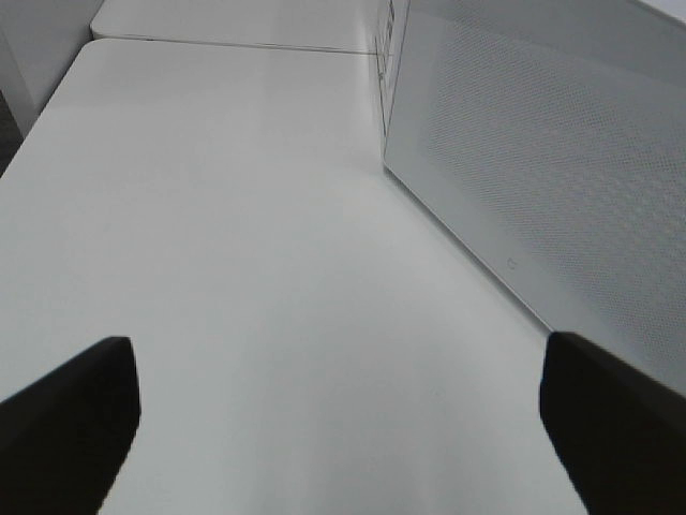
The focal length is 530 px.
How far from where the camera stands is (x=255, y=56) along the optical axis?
2.162 feet

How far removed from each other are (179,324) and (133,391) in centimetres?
28.3

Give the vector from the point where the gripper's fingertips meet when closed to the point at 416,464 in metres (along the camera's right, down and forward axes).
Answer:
(0.047, 0.111, 0.210)

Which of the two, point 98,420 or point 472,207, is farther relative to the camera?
point 472,207

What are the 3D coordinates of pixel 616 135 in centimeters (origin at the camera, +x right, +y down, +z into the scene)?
(15.5, -5.5, 29.9)

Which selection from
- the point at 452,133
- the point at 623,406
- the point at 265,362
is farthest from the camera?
the point at 452,133

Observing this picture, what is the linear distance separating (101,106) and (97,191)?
0.14m

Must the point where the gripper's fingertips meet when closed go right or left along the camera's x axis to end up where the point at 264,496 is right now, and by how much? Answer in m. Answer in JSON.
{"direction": "left", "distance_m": 0.045}

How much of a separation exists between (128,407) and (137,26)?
69.3cm

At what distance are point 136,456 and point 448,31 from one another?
0.35 metres

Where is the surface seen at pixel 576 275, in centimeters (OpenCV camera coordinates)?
(15.9, 2.8, 36.1)

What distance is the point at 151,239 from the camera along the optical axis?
0.45 m

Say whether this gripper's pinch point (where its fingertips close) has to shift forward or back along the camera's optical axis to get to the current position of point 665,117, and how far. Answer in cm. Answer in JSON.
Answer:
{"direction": "forward", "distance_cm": 15.2}

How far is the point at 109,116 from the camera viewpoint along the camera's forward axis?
1.836 feet

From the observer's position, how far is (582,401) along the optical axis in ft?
0.34

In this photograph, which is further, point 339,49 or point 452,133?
point 339,49

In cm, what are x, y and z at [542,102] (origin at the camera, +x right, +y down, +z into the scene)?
(12.7, -8.3, 33.6)

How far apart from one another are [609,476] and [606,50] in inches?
10.12

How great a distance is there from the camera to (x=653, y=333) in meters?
0.32

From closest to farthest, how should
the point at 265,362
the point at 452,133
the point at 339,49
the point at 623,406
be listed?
1. the point at 623,406
2. the point at 265,362
3. the point at 452,133
4. the point at 339,49

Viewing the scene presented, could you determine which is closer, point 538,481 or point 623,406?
point 623,406

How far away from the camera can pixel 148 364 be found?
0.36 metres

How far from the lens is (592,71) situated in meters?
0.30

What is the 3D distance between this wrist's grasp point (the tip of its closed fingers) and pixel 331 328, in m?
0.28

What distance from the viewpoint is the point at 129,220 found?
1.505ft

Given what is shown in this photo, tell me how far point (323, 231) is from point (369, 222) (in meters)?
0.04

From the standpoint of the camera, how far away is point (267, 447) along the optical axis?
0.33 metres
